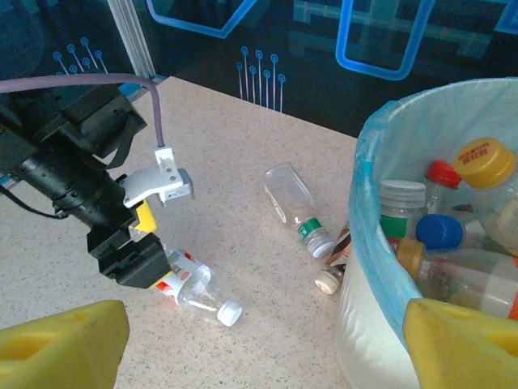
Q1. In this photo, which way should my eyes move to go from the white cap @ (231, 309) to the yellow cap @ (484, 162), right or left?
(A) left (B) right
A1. B

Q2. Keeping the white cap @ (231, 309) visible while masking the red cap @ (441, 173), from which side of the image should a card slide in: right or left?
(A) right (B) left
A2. A

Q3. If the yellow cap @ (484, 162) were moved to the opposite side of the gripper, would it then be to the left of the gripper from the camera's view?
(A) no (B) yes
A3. B

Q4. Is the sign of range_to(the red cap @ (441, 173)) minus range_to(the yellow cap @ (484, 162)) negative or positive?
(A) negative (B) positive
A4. B

